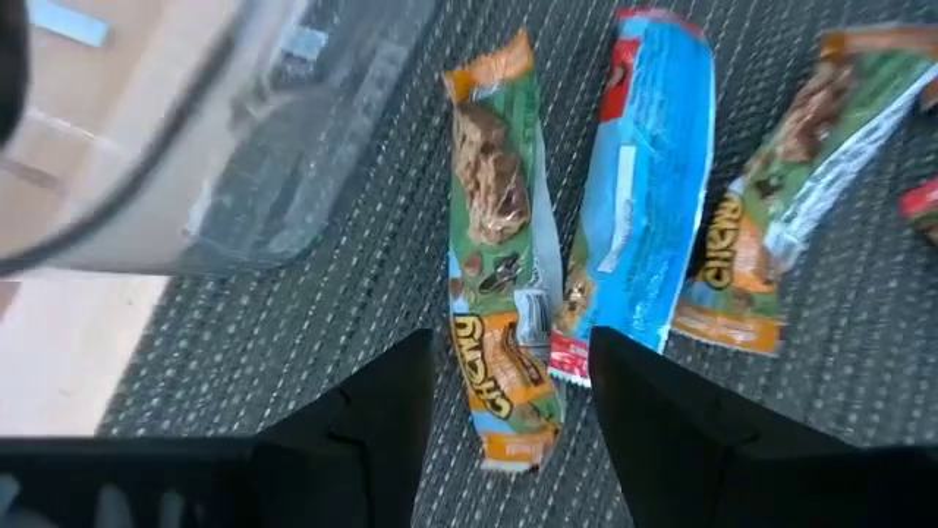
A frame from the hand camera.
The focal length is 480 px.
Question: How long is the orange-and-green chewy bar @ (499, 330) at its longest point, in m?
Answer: About 0.138 meters.

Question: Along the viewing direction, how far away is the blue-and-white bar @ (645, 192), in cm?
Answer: About 15.3 centimeters.

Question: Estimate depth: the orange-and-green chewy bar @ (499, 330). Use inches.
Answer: About 5.7 inches.

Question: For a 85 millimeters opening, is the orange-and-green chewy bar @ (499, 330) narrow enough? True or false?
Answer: True.

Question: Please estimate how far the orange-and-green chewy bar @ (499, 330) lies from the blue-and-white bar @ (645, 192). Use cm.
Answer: About 6.5 centimeters.

